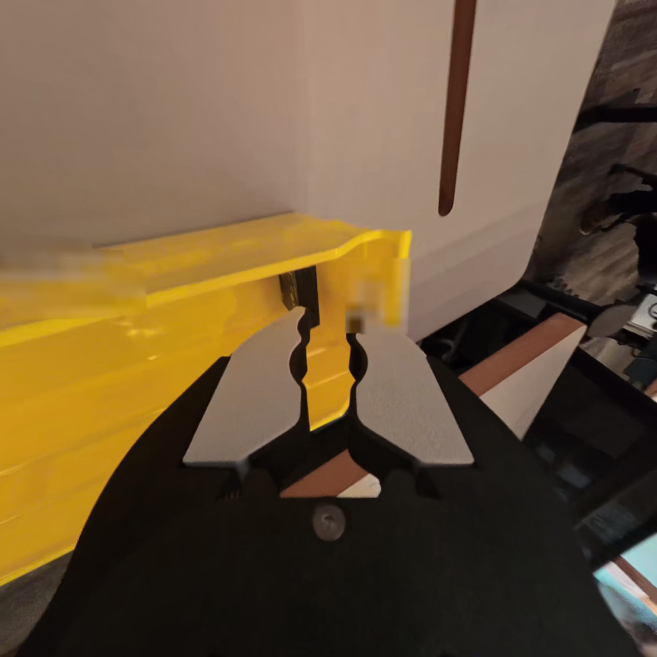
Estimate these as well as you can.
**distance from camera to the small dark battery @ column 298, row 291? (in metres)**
0.18

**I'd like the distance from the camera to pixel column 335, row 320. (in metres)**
0.20

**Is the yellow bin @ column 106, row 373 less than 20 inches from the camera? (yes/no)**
yes

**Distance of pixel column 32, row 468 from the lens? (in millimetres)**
142

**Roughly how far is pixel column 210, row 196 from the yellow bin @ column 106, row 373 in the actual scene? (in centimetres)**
14

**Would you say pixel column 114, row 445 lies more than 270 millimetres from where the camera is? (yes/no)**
no

